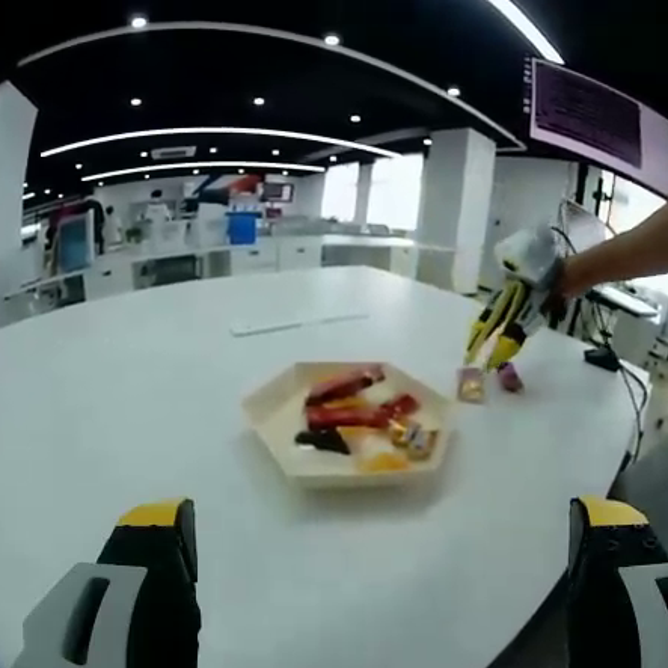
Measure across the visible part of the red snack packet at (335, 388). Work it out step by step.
Physical span ≈ 9.2 cm
Opposite edges: (306, 398), (383, 372)
Span in pixels = √((383 - 306)² + (398 - 372)²) = 81 px
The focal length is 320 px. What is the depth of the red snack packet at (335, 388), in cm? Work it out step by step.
Distance = focal length · physical span / span in pixels = 320 · 9.2 / 81 = 36.3 cm
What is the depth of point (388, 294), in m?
0.920
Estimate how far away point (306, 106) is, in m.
3.431
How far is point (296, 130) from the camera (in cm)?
434.1
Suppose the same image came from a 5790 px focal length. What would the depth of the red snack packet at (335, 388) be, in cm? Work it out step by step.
Distance = focal length · physical span / span in pixels = 5790 · 9.2 / 81 = 657.6 cm
